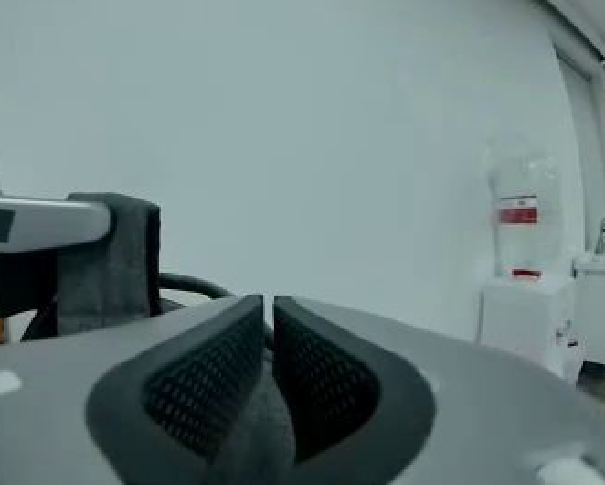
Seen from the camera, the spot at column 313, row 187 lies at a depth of 78.1 centimeters.
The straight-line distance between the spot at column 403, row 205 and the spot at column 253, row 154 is 51.0 centimeters.
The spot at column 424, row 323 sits 95.7 centimeters from the camera.
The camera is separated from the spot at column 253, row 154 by 71.5 centimeters.
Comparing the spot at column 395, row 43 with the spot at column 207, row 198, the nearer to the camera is the spot at column 207, row 198.
